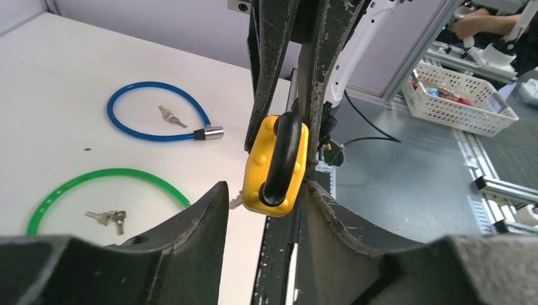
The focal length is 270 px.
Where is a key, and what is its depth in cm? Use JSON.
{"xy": [120, 214], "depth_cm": 44.0}
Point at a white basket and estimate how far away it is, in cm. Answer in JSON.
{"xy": [475, 119], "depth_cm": 77.5}
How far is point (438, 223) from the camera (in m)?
0.57
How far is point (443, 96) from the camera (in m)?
0.87
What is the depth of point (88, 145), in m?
0.51
